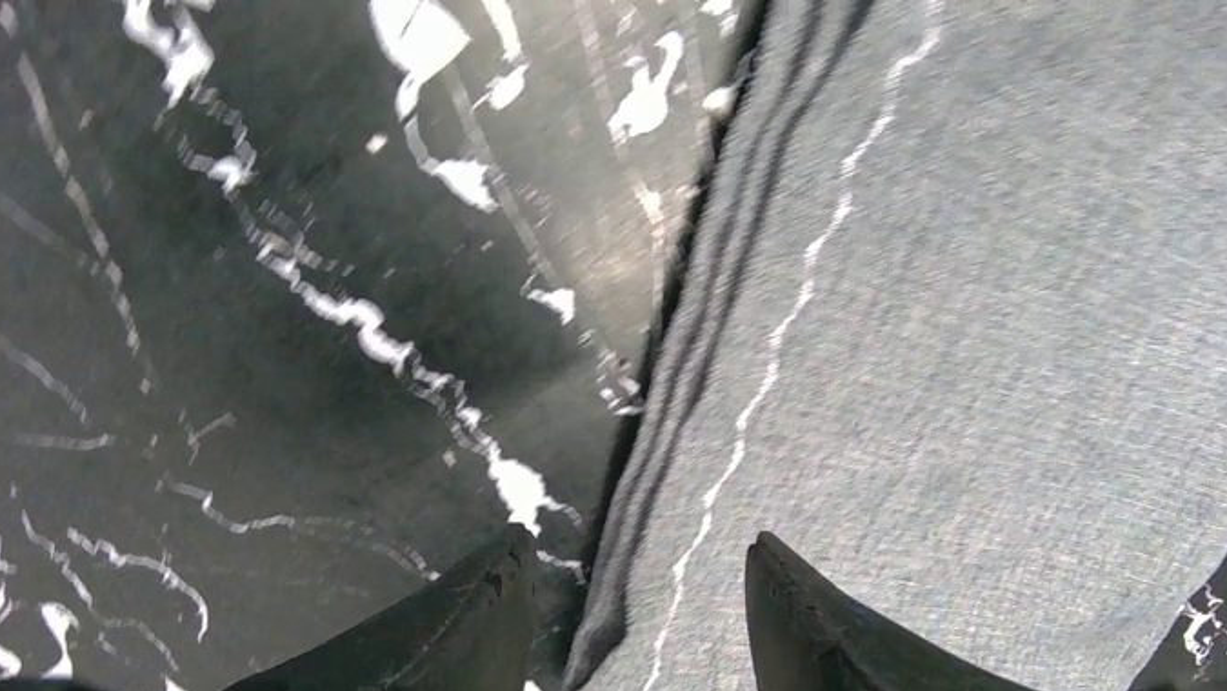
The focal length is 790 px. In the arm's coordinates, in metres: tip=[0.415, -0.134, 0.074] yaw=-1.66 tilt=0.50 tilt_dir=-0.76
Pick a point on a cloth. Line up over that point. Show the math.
Cloth: at (1018, 340)
Spot straight below the gripper: (566, 412)
Offset right in the picture ≈ 0.133 m
Offset up in the picture ≈ 0.006 m
Picture right, in the arm's axes = (cos(yaw), sin(yaw)) = (cos(-1.66), sin(-1.66)) = (-0.089, -0.996)
Picture up, in the arm's axes = (-sin(yaw), cos(yaw)) = (0.996, -0.089)
Move = offset right × picture right + offset up × picture up = 0.133 × (-0.089, -0.996) + 0.006 × (0.996, -0.089) = (-0.006, -0.133) m
Target = tip + move = (0.415, -0.134) + (-0.006, -0.133) = (0.409, -0.267) m
Length of the move = √((-0.006)² + (-0.133)²) = 0.133 m
Lined up before the move (within 0.02 m)? 0.133 ≥ 0.02, so no
